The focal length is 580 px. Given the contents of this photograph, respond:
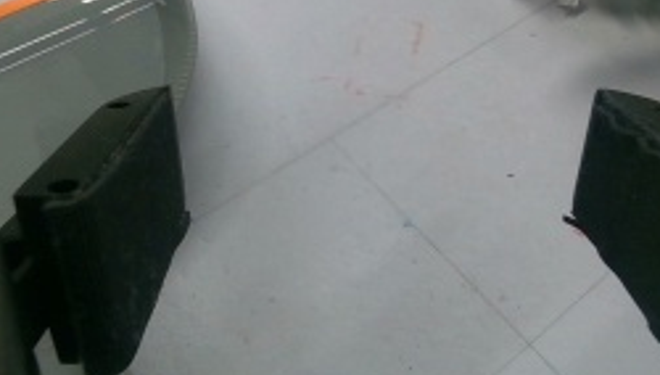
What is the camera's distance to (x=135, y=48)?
0.230 metres

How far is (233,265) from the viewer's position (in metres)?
0.177

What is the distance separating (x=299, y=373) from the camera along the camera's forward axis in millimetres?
159

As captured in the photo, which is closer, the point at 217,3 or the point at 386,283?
the point at 386,283

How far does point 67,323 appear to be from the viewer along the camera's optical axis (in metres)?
0.078

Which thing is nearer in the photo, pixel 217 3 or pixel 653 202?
pixel 653 202

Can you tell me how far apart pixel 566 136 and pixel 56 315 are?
0.569 feet

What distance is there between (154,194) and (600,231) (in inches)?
3.10

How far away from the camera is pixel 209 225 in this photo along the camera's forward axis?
18.5 cm

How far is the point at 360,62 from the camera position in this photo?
22.2 cm

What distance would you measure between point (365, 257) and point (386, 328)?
0.076 feet

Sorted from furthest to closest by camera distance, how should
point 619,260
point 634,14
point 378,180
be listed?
point 634,14 > point 378,180 > point 619,260

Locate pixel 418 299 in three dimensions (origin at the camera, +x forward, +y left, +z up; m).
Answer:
(0.169, -0.026, -0.033)

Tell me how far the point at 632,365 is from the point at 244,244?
0.117m

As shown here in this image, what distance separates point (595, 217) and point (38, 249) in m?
0.092

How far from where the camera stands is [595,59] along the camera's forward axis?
217 millimetres

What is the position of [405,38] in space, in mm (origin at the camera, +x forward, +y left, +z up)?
(228, -30, 60)

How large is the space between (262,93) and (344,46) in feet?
0.129

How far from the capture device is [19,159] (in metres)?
0.201

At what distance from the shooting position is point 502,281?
0.170 metres

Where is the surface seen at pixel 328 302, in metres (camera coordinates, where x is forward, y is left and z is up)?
(0.170, 0.000, -0.034)

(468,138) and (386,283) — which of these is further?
(468,138)

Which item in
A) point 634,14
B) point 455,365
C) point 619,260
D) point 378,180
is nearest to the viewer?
point 619,260
